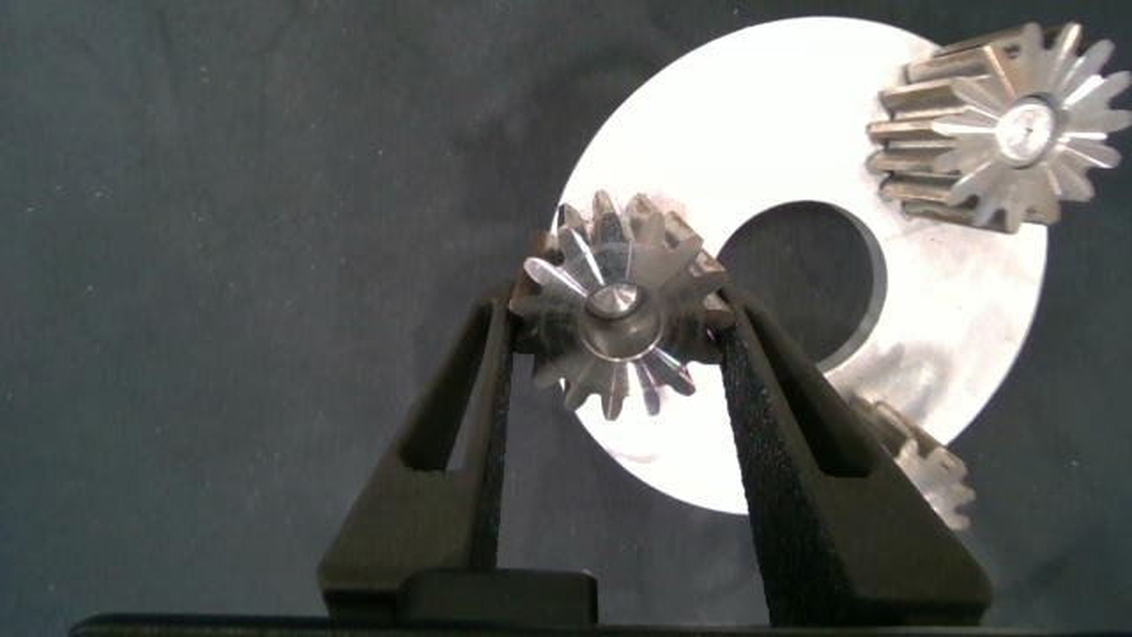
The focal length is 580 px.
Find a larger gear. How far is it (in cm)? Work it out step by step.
Position in the image: (619, 306)
Opposite edges: (563, 379), (683, 223)
Span in pixels = √((683 − 563)² + (379 − 223)²) = 197 px
Physical span ≈ 4.0 cm
Distance from the camera = focal length × physical span ÷ span in pixels = 580 × 4.0 ÷ 197 = 11.8 cm
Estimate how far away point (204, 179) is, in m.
0.148
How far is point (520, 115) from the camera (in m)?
0.148
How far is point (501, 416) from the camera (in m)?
0.094
